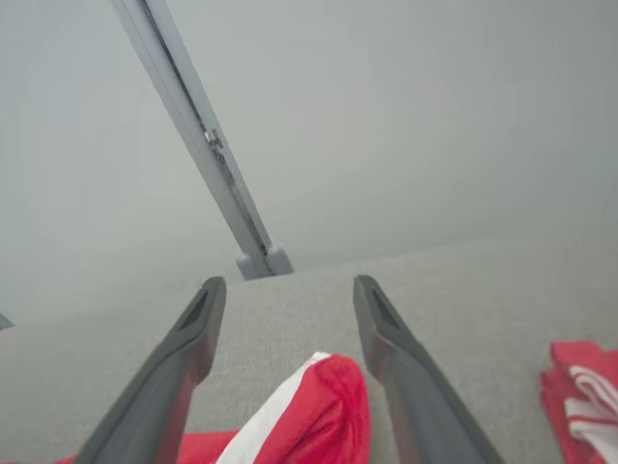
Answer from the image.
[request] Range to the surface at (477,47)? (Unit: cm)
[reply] Approximately 43.4 cm.
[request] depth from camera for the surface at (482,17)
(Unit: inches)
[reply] About 16.4 in from the camera.
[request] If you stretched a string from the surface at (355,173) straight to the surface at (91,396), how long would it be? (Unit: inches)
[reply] The distance is about 18.7 in.
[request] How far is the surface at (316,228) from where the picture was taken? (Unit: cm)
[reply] It's 62.7 cm away.
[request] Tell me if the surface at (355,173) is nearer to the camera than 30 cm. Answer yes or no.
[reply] No
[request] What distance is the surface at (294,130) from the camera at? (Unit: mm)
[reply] Roughly 525 mm from the viewpoint.
